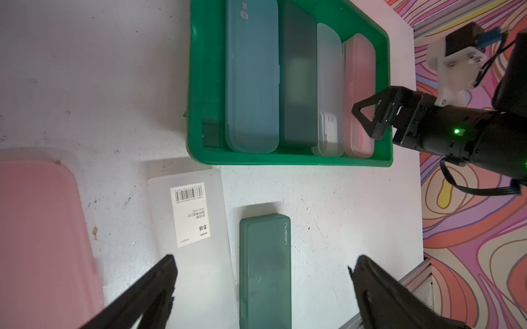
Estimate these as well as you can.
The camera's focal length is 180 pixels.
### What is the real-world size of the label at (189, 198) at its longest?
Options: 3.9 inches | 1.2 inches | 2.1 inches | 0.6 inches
2.1 inches

